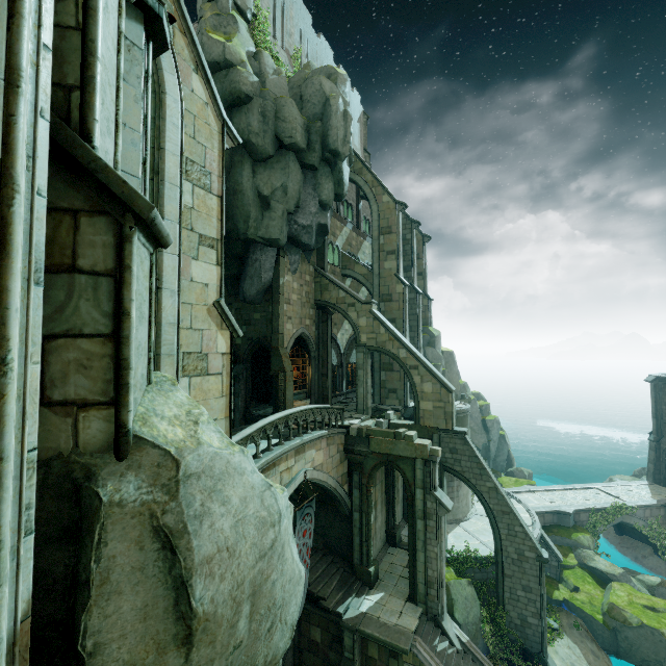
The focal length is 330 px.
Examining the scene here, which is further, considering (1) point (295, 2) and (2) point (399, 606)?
(1) point (295, 2)

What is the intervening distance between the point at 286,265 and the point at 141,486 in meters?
19.8

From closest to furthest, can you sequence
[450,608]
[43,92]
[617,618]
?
[43,92] → [450,608] → [617,618]

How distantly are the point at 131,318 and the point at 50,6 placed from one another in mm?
1973

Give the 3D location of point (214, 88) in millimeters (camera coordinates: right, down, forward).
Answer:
(-3533, -7299, 9961)

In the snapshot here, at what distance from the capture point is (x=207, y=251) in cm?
970

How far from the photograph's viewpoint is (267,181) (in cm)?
1945

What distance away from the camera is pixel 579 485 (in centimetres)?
2984

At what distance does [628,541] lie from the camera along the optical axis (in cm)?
2886

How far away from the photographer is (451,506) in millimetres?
15852

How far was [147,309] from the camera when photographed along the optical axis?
3.03 meters

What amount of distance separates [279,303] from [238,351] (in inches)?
179

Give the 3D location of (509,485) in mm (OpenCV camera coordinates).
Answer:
(16594, 14342, 31328)

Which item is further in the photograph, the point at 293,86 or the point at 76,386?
the point at 293,86

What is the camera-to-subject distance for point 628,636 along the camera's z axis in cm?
1811

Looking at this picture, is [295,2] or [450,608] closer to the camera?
[450,608]

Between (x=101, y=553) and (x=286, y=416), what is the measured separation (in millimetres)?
12130

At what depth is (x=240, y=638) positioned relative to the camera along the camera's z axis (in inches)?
98.8

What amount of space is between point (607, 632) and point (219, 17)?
41.1 metres

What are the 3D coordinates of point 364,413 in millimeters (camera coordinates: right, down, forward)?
(2091, 5313, 21938)

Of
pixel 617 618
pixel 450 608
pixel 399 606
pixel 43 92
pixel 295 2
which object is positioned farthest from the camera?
pixel 295 2

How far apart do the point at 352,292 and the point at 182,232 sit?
48.2 ft

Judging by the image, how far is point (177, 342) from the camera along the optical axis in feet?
28.6
